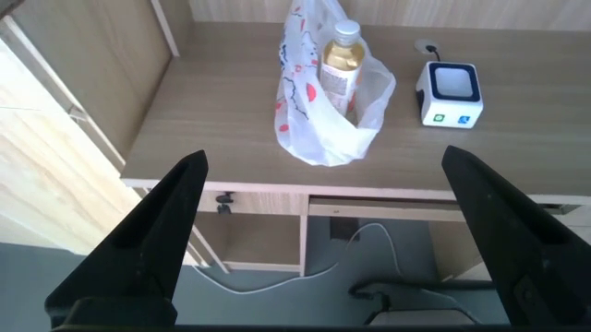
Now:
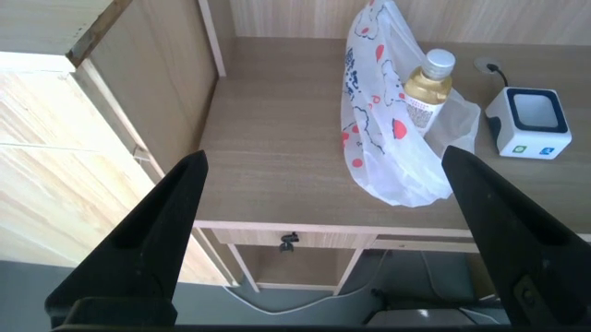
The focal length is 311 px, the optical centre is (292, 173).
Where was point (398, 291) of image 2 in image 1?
[363, 273]
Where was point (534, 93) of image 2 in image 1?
[454, 67]
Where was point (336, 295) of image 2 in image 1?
[303, 276]
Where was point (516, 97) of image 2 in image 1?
[438, 70]
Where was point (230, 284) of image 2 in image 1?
[199, 264]
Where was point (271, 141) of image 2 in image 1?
[213, 112]
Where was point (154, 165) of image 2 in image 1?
[93, 126]
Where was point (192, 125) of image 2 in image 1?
[140, 98]
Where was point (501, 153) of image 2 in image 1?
[424, 122]
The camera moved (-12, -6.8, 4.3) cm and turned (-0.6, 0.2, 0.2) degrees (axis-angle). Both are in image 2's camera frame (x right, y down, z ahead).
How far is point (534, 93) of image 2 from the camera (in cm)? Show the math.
Match in image 1: (454, 67)
Lens distortion: small
Without the rotation = (454, 67) rotated by (0.6, -0.2, -0.2) degrees = (453, 63)
Shift in x = 453 - 534 = -81 px
Pixels from centre = 453 - 292 = 161 px
Depth = (focal length * move right - pixels from centre * move ahead) / shift = (311 * (-12) - 161 * 4.3) / (-81) = (-3732 - 692.3) / (-81) = -4424.3 / (-81) = 54.6 cm
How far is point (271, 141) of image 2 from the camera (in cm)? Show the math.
Match in image 1: (213, 112)
Lens distortion: small
Without the rotation = (213, 112) rotated by (0.6, -0.2, -0.2) degrees = (211, 109)
Shift in x = 211 - 271 = -60 px
Pixels from centre = 211 - 292 = -81 px
Depth = (focal length * move right - pixels from centre * move ahead) / shift = (311 * (-12) - (-81) * 4.3) / (-60) = (-3732 - (-348.3)) / (-60) = -3383.7 / (-60) = 56.4 cm
